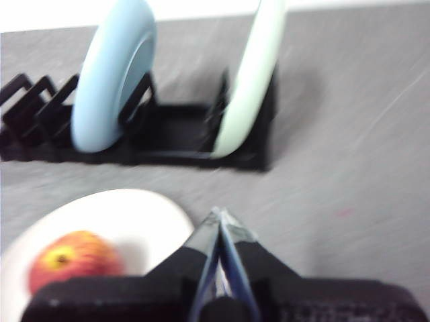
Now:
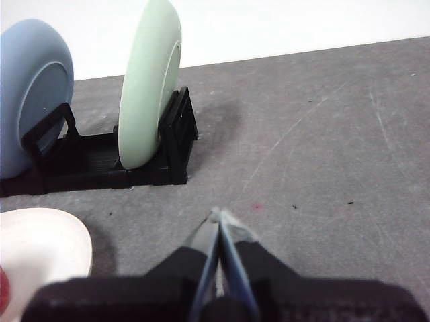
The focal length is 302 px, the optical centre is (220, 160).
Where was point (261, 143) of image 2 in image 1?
[348, 129]
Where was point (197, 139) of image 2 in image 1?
[278, 116]
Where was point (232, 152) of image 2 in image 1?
[316, 138]
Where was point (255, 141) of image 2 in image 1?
[341, 125]
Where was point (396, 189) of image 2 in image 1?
out of view
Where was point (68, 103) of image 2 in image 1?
[151, 71]
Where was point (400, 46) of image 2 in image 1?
out of view
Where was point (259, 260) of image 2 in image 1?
on the gripper
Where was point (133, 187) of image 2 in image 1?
[217, 169]
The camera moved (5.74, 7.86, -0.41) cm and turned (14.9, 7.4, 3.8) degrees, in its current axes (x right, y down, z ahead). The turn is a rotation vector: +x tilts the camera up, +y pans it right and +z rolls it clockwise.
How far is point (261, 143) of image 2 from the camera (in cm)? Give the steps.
Match in image 1: (348, 129)
Lens distortion: small
Corrected for the turn = (348, 129) rotated by (-14.9, -7.4, -3.8) degrees = (305, 201)
Parallax in y = 201 - 143 = 58 px
Pixels from centre = 201 - 160 = 41 px
Depth = (focal length · move down - pixels from centre · move ahead) / parallax = (302 · 7.86 - 41 · (-0.41)) / 58 = (2373.72 - (-16.81)) / 58 = 2390.53 / 58 = 41.2 cm
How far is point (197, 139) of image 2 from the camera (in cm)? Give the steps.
Match in image 1: (278, 116)
Lens distortion: small
Corrected for the turn = (278, 116) rotated by (-14.9, -7.4, -3.8) degrees = (238, 193)
Parallax in y = 193 - 139 = 54 px
Pixels from centre = 193 - 160 = 33 px
Depth = (focal length · move down - pixels from centre · move ahead) / parallax = (302 · 7.86 - 33 · (-0.41)) / 54 = (2373.72 - (-13.53)) / 54 = 2387.25 / 54 = 44.2 cm
